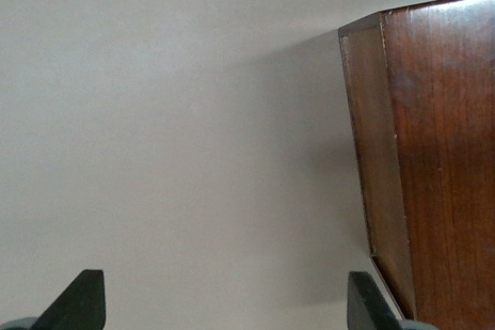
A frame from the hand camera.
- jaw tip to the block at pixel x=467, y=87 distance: 30.9 cm
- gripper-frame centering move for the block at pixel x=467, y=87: right by 20.4 cm and up by 8.9 cm
